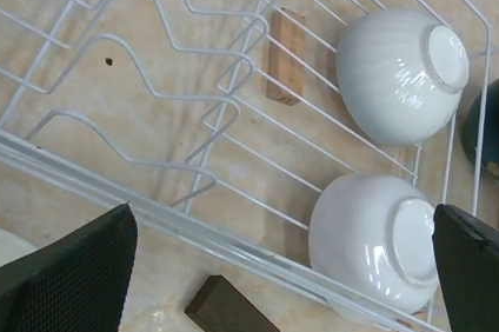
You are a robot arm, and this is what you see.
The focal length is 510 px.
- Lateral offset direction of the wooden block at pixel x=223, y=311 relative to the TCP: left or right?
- left
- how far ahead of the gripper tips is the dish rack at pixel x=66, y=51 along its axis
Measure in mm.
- 165 mm
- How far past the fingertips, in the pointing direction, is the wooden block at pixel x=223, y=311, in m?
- 0.047 m
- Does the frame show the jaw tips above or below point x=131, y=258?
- above
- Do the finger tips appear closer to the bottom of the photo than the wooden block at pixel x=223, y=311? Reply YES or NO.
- NO
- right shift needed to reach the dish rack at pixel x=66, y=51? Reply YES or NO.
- NO
